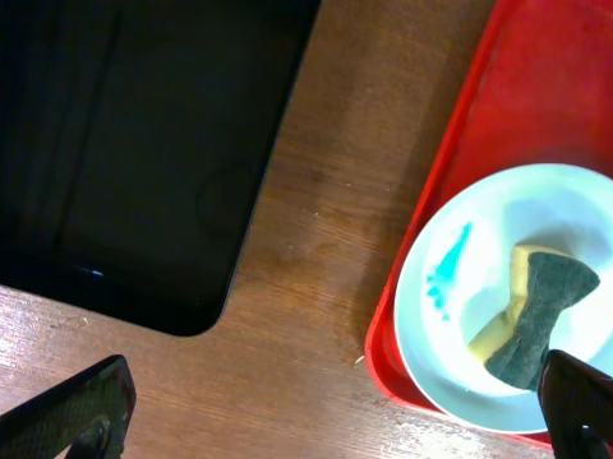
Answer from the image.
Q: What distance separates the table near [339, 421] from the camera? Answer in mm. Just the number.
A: 301
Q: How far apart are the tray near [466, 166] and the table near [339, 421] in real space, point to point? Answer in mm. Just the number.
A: 203
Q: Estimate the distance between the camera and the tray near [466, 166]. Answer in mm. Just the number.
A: 266
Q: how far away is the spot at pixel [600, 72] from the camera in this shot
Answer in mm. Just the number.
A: 253
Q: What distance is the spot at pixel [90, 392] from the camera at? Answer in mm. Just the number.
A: 82
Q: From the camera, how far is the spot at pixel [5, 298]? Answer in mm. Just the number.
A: 290
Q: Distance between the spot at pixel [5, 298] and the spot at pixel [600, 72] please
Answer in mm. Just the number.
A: 420
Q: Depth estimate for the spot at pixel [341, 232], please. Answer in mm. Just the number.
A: 277
